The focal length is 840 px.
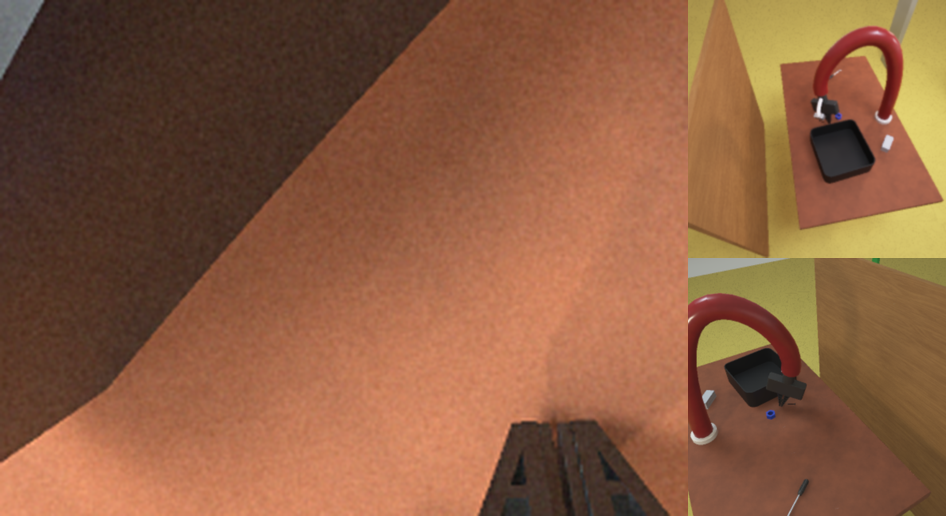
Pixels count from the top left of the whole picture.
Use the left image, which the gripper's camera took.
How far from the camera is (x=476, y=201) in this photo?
11.9 cm

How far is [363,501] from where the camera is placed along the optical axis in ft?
0.487

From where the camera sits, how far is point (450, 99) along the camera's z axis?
0.116 m

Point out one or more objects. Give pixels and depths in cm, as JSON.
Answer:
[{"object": "bin", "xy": [132, 4], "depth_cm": 5.0}]

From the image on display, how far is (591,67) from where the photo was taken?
0.106m

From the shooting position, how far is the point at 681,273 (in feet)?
0.358

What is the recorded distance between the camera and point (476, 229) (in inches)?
4.76
